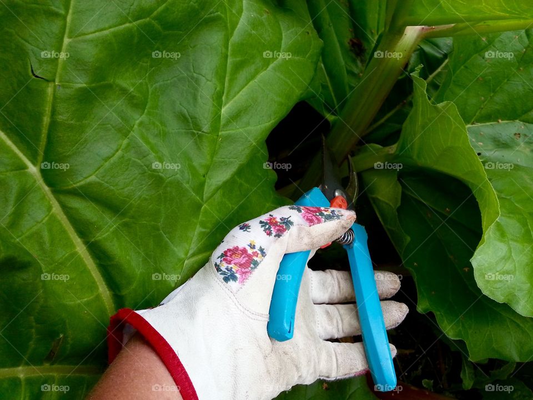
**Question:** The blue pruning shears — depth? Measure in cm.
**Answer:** 57.3 cm.

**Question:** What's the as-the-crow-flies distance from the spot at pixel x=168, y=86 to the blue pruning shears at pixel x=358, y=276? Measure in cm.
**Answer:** 20.3 cm.

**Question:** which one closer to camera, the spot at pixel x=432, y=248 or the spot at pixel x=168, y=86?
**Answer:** The spot at pixel x=168, y=86.

